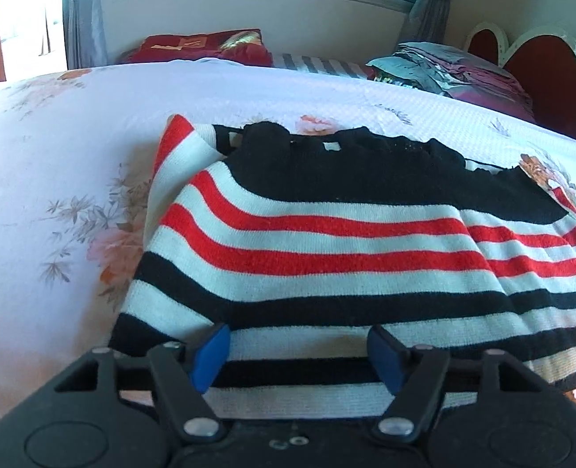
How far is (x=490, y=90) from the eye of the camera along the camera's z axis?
35.27 inches

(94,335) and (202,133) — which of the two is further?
(202,133)

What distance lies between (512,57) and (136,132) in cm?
179.4

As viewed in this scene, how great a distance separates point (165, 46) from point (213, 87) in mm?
1240

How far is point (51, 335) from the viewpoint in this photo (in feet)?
0.489

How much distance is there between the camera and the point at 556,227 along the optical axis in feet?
0.877

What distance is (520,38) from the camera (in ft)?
3.707

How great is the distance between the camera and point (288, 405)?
0.425ft

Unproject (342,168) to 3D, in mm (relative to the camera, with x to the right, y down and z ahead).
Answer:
(46, -56, 275)

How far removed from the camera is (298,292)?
0.174 m

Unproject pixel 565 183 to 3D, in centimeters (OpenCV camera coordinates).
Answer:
(45.1, -9.3, 39.1)

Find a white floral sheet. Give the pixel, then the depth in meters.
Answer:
(51, 167), 0.257 meters

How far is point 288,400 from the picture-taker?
0.430ft

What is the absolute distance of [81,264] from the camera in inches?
7.42

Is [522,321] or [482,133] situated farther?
[482,133]

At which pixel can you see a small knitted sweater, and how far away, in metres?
[343,237], 0.210 metres

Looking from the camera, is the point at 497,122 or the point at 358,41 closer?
the point at 497,122

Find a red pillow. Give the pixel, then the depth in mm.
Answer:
[202, 45], 1354 mm

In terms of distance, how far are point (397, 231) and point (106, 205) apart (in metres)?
0.219

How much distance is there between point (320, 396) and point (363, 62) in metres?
1.939
